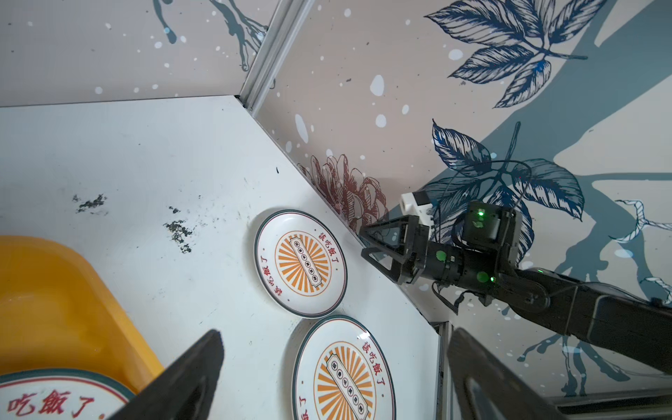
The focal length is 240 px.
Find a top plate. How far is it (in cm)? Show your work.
Location: (302, 268)
Edge pixels: (281, 211), (320, 316)
Apparent size = sqrt((320 - 281)^2 + (316 - 211)^2) = 112 px
Actual size ≈ 18.0 cm
Distance from the camera = focal length * actual size / apparent size = 240 * 18.0 / 112 = 38.6 cm
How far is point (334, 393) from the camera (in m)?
0.32
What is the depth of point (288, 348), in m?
0.32
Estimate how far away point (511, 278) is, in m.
0.30
